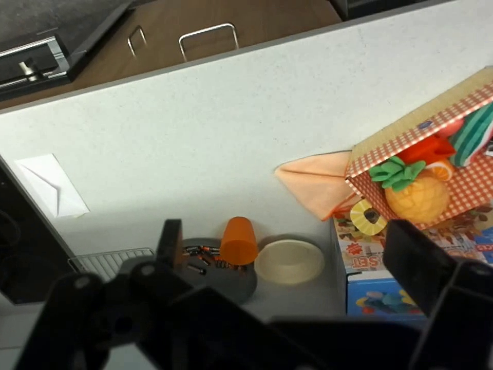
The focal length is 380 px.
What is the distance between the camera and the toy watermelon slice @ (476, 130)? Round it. 23in
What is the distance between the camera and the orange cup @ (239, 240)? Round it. 30in
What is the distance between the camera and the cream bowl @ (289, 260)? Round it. 34in
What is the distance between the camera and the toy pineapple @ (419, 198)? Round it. 24in
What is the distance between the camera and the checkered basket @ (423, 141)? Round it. 23in
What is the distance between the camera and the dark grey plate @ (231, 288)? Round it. 37in
